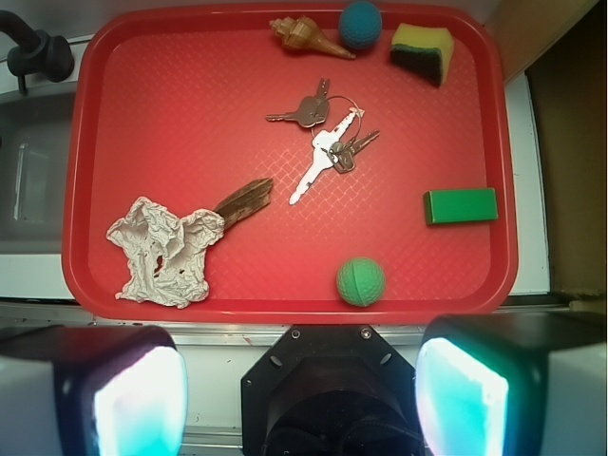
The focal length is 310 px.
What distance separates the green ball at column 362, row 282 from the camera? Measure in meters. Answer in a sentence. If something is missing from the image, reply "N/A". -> Seen from the camera, the green ball at column 362, row 282 lies at a depth of 0.257 metres.
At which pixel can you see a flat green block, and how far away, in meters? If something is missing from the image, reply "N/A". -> column 461, row 204, 0.275 metres
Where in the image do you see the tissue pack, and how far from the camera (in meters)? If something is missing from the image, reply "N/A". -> N/A
